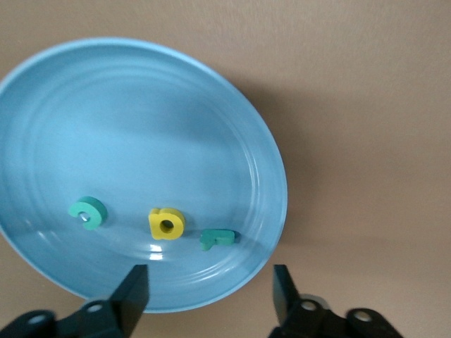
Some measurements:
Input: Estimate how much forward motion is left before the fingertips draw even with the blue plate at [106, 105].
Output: about 1.8 centimetres
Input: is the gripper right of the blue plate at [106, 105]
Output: yep
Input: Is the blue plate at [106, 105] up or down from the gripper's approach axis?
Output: up
